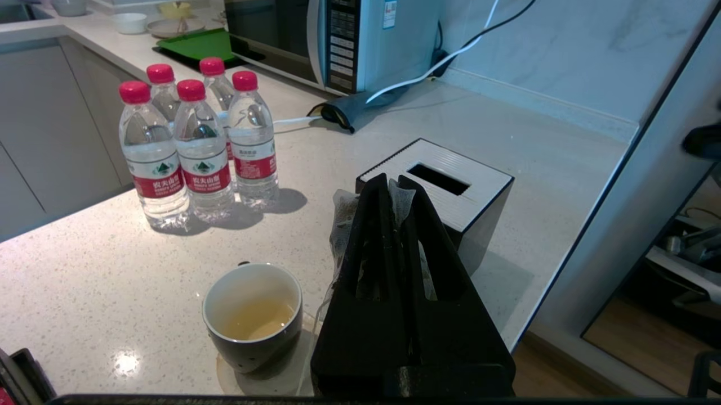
Q1. Need the closer of the spot at pixel 32,337 and the spot at pixel 374,19 to the camera.
A1. the spot at pixel 32,337

Q2. Need the closer of the spot at pixel 88,41 and the spot at pixel 639,212 to the camera.
A2. the spot at pixel 639,212

Q3. Need the closer of the spot at pixel 321,256 and the spot at pixel 27,124 to the camera.
A3. the spot at pixel 321,256

